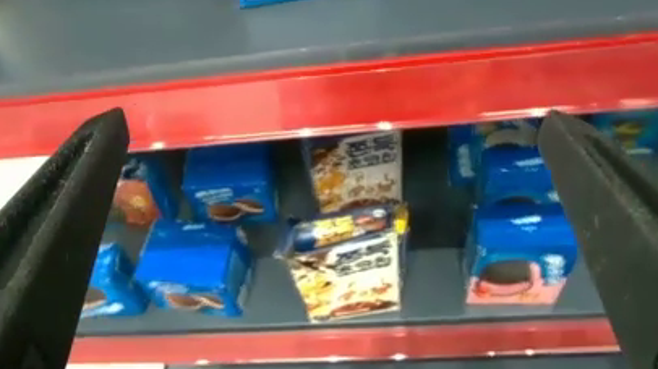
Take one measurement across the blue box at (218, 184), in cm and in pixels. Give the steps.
True span ≈ 11.4 cm
Edge pixels: (183, 186), (272, 182)
Span in the image = √((272 - 183)² + (186 - 182)²) = 89 px
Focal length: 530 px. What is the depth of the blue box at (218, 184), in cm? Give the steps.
Distance from the camera = focal length × true span / span in the image = 530 × 11.4 / 89 = 67.9 cm
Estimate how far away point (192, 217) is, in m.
0.737
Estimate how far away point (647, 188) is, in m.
0.095
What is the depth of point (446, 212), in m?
0.696
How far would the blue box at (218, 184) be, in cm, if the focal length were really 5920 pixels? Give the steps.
Distance from the camera = focal length × true span / span in the image = 5920 × 11.4 / 89 = 758.3 cm
